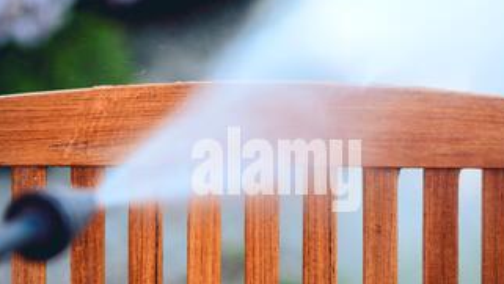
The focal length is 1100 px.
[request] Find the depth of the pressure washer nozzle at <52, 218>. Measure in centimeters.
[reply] 59.2 centimeters.
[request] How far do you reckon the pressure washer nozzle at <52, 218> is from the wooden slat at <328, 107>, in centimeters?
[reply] 36.0 centimeters.
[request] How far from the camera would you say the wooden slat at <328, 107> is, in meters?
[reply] 0.902 meters.
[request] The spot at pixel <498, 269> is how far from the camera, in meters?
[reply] 0.925 meters.
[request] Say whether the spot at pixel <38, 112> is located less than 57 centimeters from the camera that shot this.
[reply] No.
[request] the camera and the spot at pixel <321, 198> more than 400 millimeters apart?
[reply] Yes.
